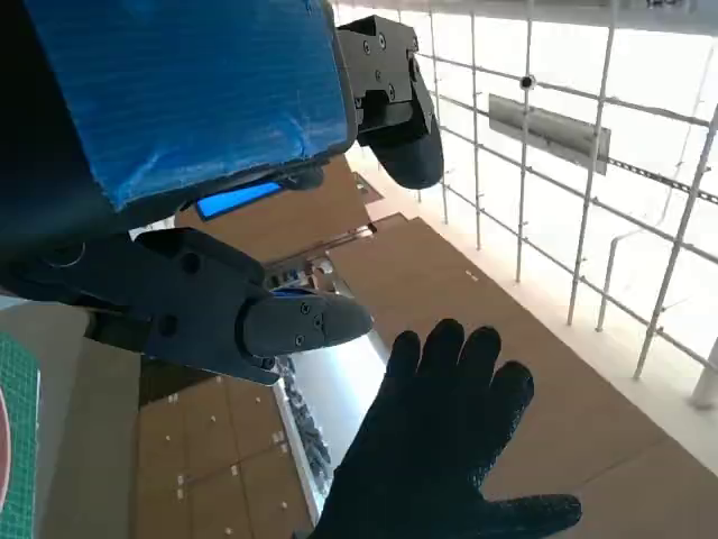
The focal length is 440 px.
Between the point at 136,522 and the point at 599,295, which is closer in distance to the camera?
the point at 136,522

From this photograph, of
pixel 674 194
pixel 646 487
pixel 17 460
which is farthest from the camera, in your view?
pixel 674 194

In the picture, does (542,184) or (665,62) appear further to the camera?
(542,184)

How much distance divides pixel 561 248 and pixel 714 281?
110.0cm

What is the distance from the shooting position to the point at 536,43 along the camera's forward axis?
119.25 inches

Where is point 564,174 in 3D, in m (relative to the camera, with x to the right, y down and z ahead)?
(1.529, -0.721, 3.229)

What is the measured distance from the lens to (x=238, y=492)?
88.95 inches

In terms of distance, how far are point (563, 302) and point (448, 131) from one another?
1.963m

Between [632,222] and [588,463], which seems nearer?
[588,463]

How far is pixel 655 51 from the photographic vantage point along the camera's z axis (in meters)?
2.380

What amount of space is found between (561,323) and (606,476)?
4.889 feet

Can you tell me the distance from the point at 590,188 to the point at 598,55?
2.740 ft

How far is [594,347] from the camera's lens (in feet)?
9.816

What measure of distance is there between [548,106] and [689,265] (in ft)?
4.641

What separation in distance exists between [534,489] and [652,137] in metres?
2.098

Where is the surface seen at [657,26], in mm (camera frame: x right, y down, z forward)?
(1520, -1244, 2206)

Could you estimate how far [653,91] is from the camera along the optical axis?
2465 mm

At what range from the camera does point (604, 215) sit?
3043 millimetres

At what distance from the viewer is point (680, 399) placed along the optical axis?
8.432 ft

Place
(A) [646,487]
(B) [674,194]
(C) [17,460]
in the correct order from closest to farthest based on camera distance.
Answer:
(C) [17,460] < (A) [646,487] < (B) [674,194]

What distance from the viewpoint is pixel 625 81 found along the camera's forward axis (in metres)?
2.578

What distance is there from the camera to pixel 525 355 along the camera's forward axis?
2528 mm

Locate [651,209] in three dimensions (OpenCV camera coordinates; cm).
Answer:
(182.9, -39.2, 271.5)
